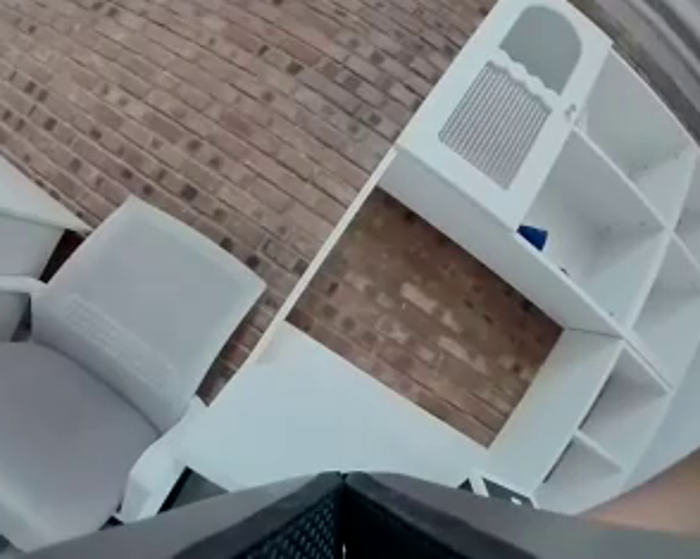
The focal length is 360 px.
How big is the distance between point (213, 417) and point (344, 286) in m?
0.623

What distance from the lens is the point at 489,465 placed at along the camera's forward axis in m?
0.889

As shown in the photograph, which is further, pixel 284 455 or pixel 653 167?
pixel 653 167

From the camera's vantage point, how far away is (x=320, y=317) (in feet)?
3.136

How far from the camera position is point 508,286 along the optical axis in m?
1.028

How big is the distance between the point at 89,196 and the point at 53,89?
40.4cm

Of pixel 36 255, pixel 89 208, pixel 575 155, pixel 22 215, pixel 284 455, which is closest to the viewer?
pixel 284 455

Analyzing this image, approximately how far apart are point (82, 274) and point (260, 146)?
1.867 ft

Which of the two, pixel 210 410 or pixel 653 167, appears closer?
pixel 210 410

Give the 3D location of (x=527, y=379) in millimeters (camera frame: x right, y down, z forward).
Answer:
(555, 306, 1037)

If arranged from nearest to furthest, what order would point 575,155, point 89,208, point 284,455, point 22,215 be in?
point 284,455 → point 22,215 → point 575,155 → point 89,208

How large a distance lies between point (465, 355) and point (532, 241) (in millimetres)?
413

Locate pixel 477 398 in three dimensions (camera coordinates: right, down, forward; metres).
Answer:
(0.384, 0.353, 1.014)

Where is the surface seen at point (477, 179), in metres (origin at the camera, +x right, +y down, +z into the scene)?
(0.252, -0.199, 0.686)

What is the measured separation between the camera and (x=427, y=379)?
3.261ft

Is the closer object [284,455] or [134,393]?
[284,455]

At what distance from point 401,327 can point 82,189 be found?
3.262 ft

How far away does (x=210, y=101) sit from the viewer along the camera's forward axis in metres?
0.923

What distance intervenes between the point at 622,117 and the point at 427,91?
60.2cm

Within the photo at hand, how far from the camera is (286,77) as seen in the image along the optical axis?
953 millimetres

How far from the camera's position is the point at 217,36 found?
924 millimetres

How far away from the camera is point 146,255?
2.657 ft

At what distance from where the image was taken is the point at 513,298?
1.030 meters
